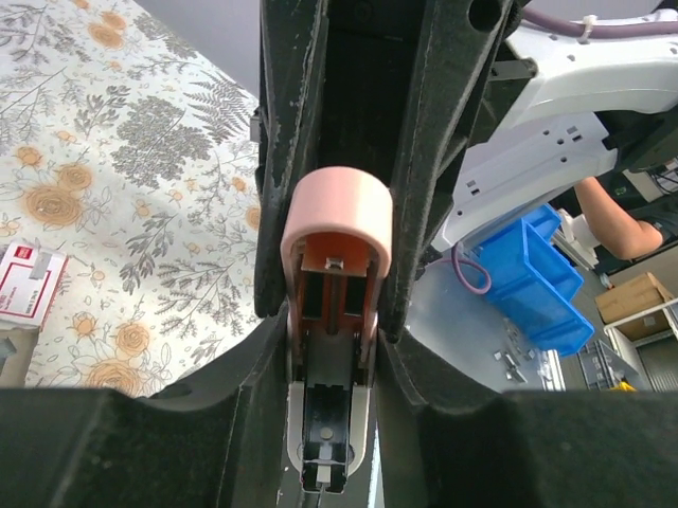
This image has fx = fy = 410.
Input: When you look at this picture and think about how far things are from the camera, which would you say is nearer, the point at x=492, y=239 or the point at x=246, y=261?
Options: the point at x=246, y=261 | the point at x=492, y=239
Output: the point at x=246, y=261
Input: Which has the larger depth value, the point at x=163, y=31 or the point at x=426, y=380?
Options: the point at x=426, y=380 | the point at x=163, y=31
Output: the point at x=163, y=31
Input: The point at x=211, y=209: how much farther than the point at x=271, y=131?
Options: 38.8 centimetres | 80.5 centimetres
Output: 38.8 centimetres
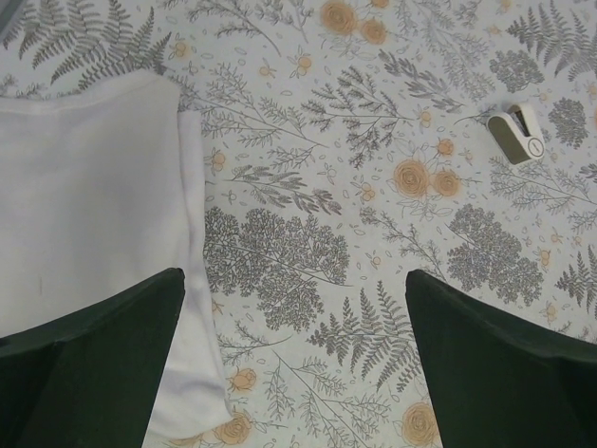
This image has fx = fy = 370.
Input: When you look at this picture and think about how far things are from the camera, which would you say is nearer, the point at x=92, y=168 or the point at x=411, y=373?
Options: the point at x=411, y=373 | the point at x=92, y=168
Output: the point at x=92, y=168
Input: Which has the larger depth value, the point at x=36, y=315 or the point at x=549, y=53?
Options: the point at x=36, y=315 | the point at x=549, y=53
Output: the point at x=549, y=53
